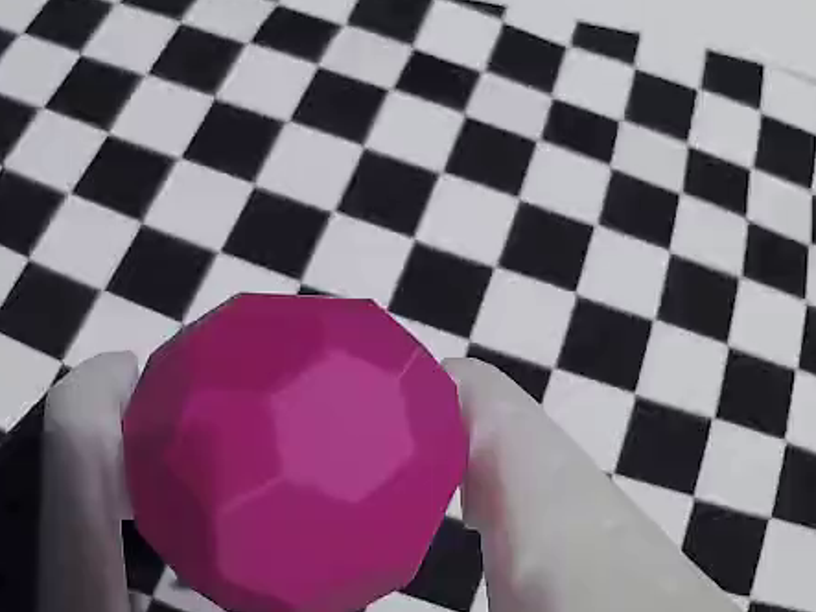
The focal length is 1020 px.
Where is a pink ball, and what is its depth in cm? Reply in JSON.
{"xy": [297, 437], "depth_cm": 9.2}
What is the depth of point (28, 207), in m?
0.234
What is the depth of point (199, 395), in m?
0.096
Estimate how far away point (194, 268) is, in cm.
22.9
